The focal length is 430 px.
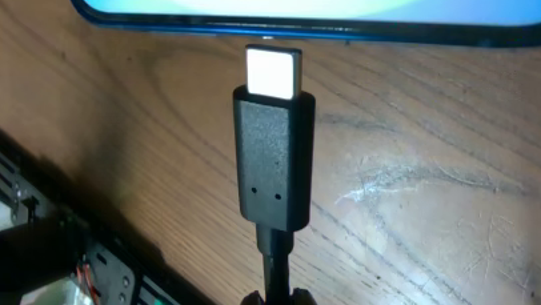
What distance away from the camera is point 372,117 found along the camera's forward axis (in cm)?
25.9

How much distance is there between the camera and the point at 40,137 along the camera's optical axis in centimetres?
45.9

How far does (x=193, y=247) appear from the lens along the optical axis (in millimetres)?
360

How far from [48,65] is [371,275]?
364 mm

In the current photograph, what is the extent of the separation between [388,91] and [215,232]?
176 millimetres

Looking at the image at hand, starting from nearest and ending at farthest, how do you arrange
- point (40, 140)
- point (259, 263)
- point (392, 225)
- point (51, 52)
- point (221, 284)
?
point (392, 225) < point (259, 263) < point (221, 284) < point (51, 52) < point (40, 140)

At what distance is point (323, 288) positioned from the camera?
0.30 metres

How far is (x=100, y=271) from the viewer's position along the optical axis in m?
0.40

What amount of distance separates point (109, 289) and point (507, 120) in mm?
353

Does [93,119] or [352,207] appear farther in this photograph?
[93,119]

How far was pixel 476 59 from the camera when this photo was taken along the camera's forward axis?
0.22 metres

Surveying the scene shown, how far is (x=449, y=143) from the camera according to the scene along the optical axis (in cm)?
23.7

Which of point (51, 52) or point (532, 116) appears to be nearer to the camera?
point (532, 116)

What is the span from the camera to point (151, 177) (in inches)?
14.71

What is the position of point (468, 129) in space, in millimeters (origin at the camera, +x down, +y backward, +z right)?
(-12, -230, 105)

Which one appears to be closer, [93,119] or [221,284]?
[221,284]

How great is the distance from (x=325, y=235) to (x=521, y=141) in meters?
0.13

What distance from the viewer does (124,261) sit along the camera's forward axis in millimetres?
381

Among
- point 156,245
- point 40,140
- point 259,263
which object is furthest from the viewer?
point 40,140

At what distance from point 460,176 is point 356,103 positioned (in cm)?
7.2

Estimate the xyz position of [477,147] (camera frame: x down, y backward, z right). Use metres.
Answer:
(-0.003, -0.229, 0.109)

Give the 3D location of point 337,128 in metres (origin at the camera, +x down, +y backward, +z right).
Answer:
(-0.015, -0.272, 0.042)

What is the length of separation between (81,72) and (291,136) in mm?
375
